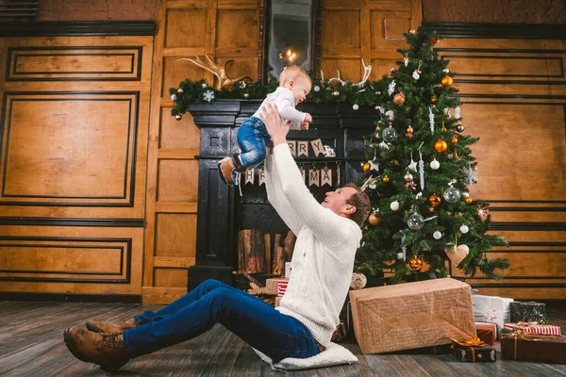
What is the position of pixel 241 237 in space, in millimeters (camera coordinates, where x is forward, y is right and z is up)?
(3832, -416, -502)

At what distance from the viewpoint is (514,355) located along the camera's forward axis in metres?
2.01

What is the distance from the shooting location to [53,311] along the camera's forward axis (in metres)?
3.37

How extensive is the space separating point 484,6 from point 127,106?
4273mm

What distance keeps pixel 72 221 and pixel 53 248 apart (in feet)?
1.14

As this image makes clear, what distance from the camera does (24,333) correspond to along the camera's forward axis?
247 centimetres

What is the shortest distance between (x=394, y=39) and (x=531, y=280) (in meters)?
2.95

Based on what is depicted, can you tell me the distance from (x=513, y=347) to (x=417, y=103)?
1.73 m

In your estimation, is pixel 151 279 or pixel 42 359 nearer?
pixel 42 359

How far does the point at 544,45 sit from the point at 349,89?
8.28ft

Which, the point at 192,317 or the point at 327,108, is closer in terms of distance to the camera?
the point at 192,317

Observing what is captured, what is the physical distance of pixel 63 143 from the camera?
4270 millimetres

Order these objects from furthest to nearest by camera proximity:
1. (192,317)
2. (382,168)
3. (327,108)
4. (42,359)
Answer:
(327,108) > (382,168) > (42,359) > (192,317)

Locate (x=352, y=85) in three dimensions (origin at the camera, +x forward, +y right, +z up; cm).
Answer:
(377, 69, 103)

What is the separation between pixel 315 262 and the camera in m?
1.68

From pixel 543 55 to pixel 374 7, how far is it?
201 centimetres

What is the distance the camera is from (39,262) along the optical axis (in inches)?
161

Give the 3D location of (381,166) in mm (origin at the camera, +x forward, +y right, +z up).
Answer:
(2949, 769, 173)

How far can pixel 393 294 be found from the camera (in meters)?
2.15

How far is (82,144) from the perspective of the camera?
4.25 meters

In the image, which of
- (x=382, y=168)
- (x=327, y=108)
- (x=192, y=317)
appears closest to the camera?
(x=192, y=317)

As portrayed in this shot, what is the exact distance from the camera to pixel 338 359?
1.79 m
